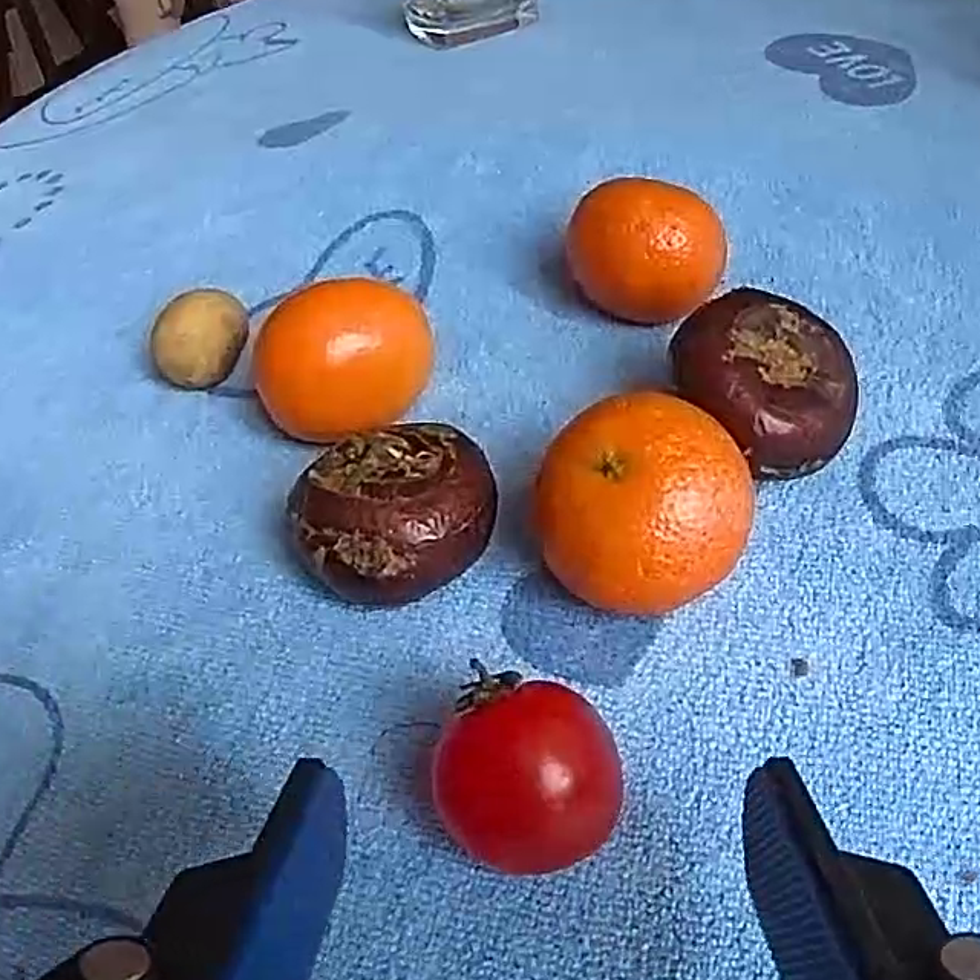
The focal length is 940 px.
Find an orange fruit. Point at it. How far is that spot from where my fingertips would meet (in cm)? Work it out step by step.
Where the fingertips would meet: pixel (543, 804), depth ≈ 12.9 cm
Orange fruit: pixel (643, 492), depth ≈ 15.5 cm
Forward = object depth − fingertip depth = 15.5 − 12.9 = 2.6 cm
Right of the fingertips ≈ 1.7 cm
Down from the fingertips ≈ -4.5 cm
Straight-line distance = √(forward² + right² + down²) = √(2.6² + 1.7² + (-4.5)²) = 5.5 cm
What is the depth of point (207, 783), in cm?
15.9
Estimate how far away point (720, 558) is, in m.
0.159
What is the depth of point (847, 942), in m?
0.077
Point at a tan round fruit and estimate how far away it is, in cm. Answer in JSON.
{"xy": [202, 333], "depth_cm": 22.4}
